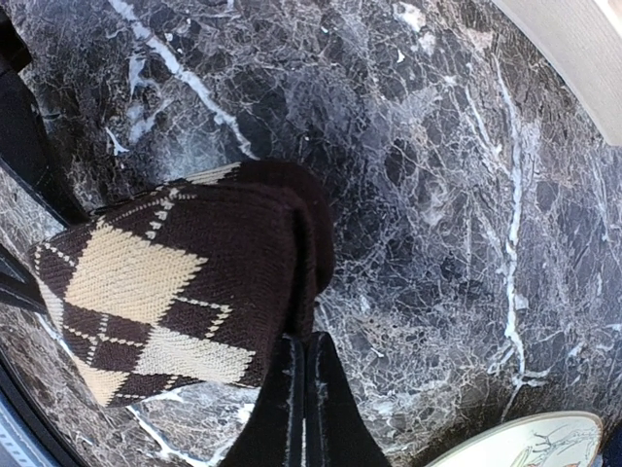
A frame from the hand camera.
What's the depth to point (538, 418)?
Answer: Roughly 140 millimetres.
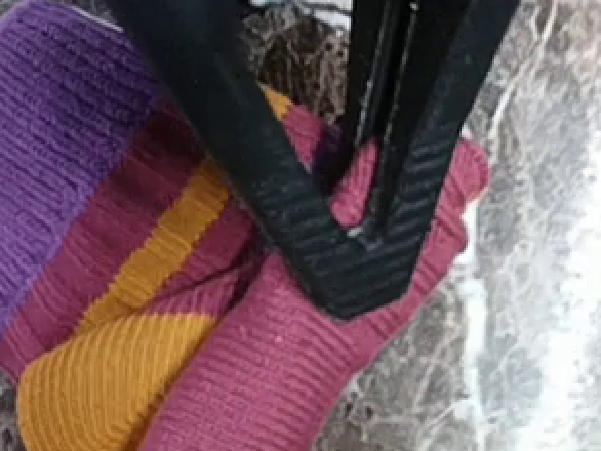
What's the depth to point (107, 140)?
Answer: Roughly 141 millimetres.
